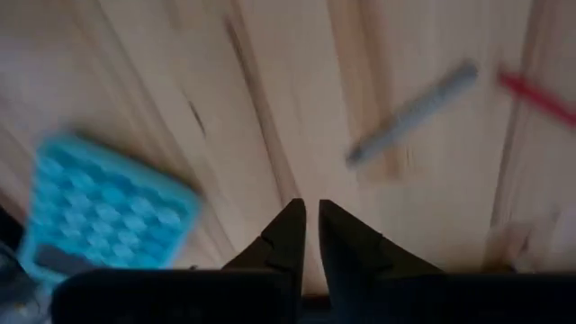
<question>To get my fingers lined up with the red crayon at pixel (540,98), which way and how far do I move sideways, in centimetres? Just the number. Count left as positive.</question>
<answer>-13.2</answer>
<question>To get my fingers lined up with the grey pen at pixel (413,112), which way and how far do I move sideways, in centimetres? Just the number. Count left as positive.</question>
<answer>-6.3</answer>
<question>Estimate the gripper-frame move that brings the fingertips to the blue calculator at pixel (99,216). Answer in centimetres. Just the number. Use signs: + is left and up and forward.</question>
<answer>[14.3, -4.7, 7.9]</answer>
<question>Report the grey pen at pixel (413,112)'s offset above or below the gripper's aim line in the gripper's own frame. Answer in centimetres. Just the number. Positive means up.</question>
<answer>2.5</answer>
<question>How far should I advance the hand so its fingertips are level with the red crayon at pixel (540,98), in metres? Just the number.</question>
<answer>0.071</answer>
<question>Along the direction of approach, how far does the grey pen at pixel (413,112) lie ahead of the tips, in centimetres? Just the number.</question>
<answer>7.8</answer>
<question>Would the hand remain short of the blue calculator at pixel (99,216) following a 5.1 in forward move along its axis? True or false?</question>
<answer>false</answer>
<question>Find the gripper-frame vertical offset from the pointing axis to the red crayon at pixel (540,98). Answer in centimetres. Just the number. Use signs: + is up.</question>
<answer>3.5</answer>
